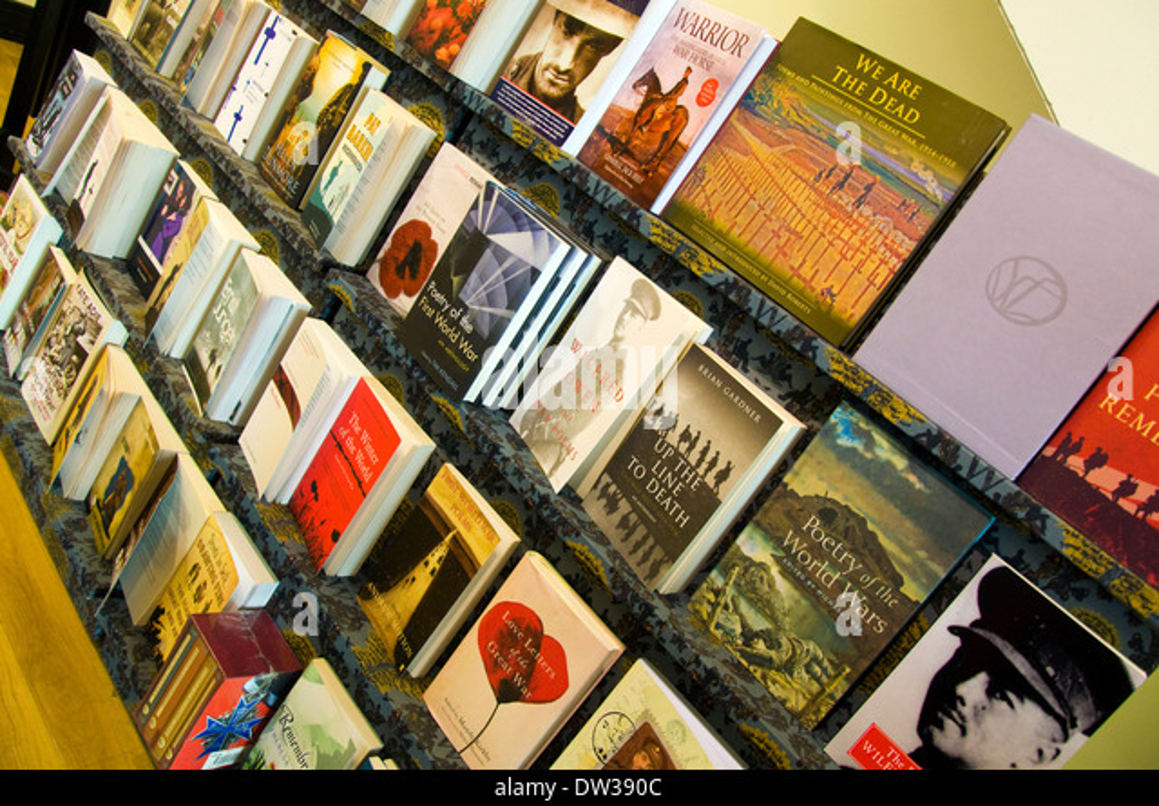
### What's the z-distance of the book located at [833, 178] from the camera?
Approx. 90.2 cm

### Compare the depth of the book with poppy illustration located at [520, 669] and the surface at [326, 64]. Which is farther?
The surface at [326, 64]

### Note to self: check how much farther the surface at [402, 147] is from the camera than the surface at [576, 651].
Approx. 23.4 cm

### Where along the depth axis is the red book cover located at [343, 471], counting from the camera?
Approx. 114.6 cm

